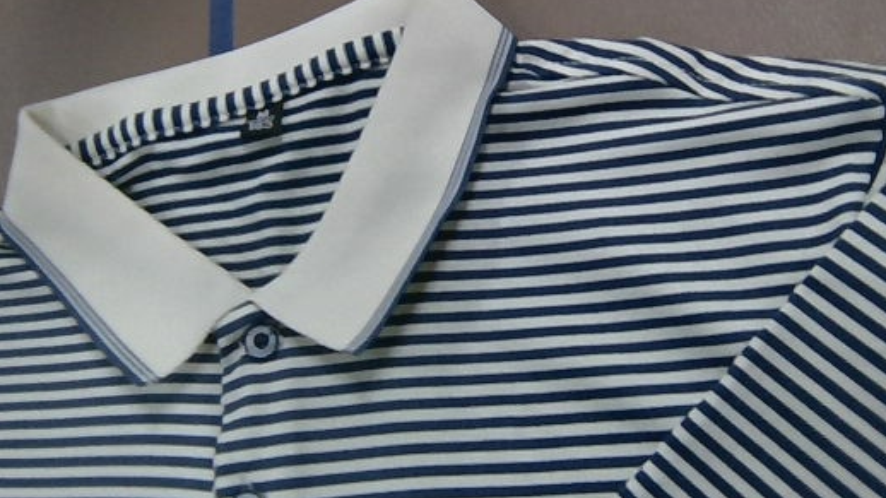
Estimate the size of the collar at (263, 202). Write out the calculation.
Physical span ≈ 15.9 cm
Opposite edges: (50, 279), (480, 125)
Span in pixels = √((480 - 50)² + (279 - 125)²) = 457 px
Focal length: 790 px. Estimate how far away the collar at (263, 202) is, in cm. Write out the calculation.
Distance from the camera = focal length × physical span / span in pixels = 790 × 15.9 / 457 = 27.5 cm
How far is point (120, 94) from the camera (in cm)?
28.6
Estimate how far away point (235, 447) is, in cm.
23.8
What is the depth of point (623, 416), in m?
0.220
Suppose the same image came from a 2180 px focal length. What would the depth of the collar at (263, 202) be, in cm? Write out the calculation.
Distance from the camera = focal length × physical span / span in pixels = 2180 × 15.9 / 457 = 75.8 cm
